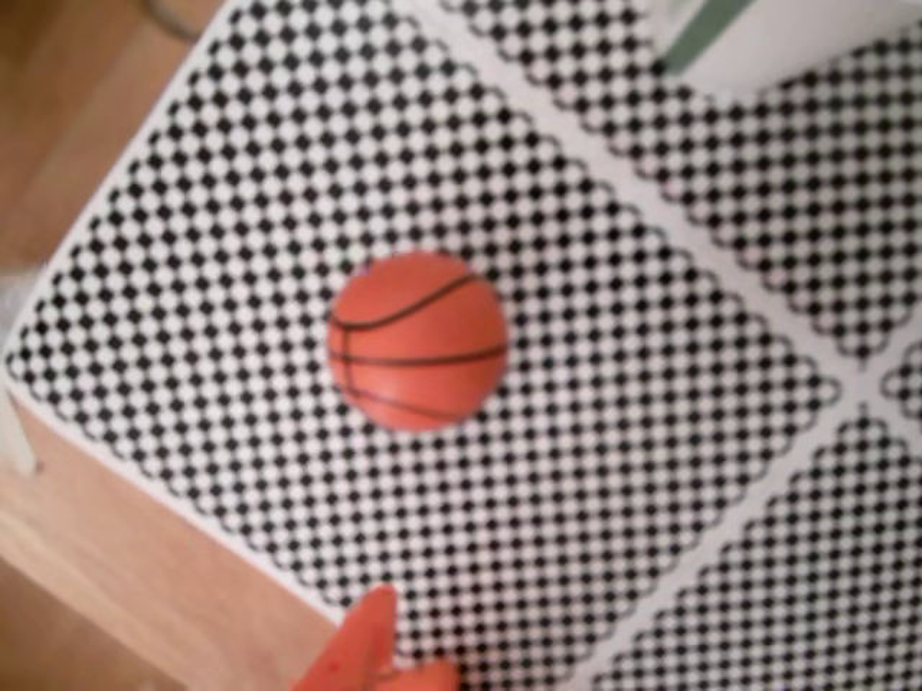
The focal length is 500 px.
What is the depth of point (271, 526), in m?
0.22
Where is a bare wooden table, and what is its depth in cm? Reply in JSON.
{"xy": [131, 563], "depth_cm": 22.2}
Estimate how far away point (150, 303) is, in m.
0.20
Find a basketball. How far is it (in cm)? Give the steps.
Location: (419, 341)
Edges: (327, 341), (506, 341)
Size in pixels = 506 - 327 = 179 px
Actual size: about 5.6 cm
Distance from the camera = focal length * actual size / size in pixels = 500 * 5.6 / 179 = 15.6 cm
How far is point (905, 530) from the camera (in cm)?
21.6
